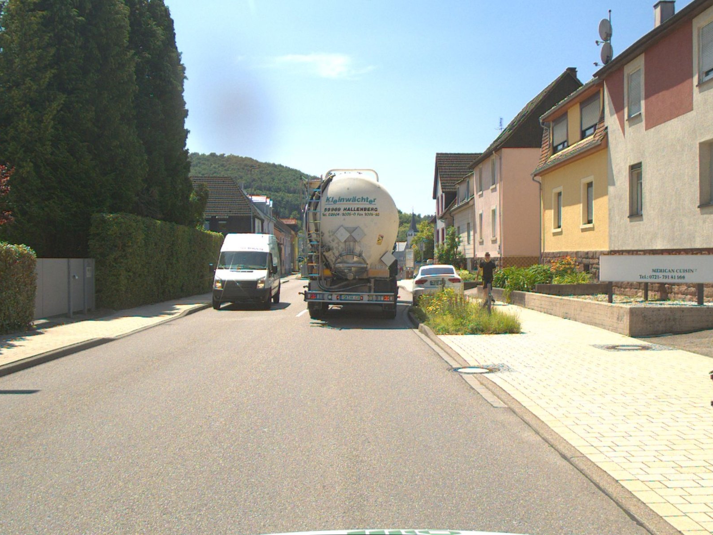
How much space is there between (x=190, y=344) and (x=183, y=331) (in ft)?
9.54

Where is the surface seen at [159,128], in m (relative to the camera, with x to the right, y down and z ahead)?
(-8.10, -5.43, 29.67)

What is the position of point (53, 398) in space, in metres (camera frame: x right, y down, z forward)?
(-3.46, 1.43, 8.26)

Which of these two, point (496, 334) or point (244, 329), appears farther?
point (244, 329)

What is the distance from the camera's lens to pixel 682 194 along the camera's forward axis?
18047 mm

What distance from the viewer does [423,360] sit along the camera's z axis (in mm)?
11419

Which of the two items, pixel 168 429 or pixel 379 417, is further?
pixel 379 417

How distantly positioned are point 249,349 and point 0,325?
5235 mm

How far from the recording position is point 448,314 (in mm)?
17324

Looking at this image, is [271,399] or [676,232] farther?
[676,232]

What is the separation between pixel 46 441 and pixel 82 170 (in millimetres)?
17986

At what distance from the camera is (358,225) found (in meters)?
18.0

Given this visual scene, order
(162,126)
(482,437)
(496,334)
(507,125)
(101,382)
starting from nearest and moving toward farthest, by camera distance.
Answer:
(482,437)
(101,382)
(496,334)
(162,126)
(507,125)

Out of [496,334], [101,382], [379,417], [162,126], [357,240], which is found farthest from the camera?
[162,126]

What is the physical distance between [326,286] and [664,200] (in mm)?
9273

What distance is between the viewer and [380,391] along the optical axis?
8717mm

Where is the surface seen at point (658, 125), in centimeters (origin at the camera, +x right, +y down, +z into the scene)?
(817, -367, 1934)

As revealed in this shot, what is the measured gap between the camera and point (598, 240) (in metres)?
24.4

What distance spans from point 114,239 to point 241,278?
15.5 feet

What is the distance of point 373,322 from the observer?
19284 mm

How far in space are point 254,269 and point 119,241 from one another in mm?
5011

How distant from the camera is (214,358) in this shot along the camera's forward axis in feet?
38.9

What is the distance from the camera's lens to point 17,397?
8.36m
